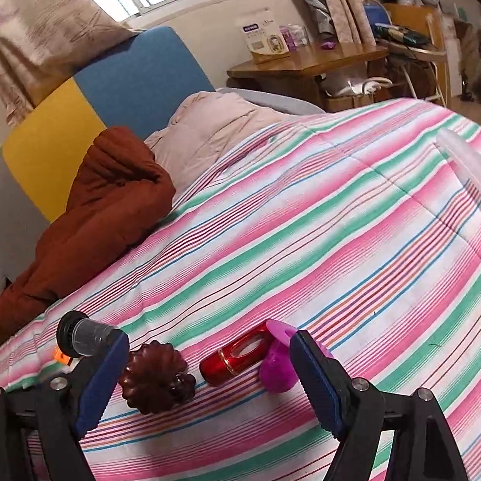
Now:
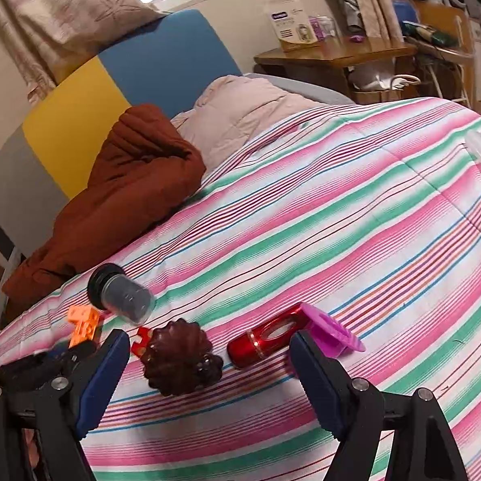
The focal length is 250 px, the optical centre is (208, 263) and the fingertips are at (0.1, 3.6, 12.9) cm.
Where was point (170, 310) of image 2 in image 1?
[147, 332]
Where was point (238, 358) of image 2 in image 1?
[211, 376]
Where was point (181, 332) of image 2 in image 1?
[155, 354]
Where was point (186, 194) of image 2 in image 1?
[159, 216]
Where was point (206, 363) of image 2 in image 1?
[178, 383]
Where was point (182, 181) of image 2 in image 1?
[154, 204]
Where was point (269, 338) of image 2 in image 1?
[239, 355]
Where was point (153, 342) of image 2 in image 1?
[129, 364]
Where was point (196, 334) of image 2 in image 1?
[170, 354]
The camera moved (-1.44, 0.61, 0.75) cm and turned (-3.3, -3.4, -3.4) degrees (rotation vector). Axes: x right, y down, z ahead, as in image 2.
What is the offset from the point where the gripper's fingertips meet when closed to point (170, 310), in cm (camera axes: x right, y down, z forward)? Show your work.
Same point in image 1: (147, 332)
Lens distortion: too large to triangulate
Depth: about 25.4 cm
Right of the camera = (x - centre x) * depth / focal length = (170 - 208) * 25.4 / 250 = -3.9 cm
Down from the camera = (y - centre y) * depth / focal length = (310 - 263) * 25.4 / 250 = 4.8 cm
From the fingertips = (right, down, depth) - fingertips = (-3.9, 4.8, 25.4) - (0.1, 3.6, 12.9) = (-4.0, 1.2, 12.5) cm
Would closing now pinch that exact spot? no
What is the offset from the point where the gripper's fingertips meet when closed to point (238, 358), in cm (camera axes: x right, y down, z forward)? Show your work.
Same point in image 1: (211, 376)
Lens distortion: too large to triangulate
Depth: about 17.5 cm
Right of the camera: about 2.2 cm
Down from the camera: about 7.0 cm
From the fingertips = (right, down, depth) - fingertips = (2.2, 7.0, 17.5) - (0.1, 3.6, 12.9) = (2.1, 3.4, 4.6) cm
Would closing now pinch that exact spot? no
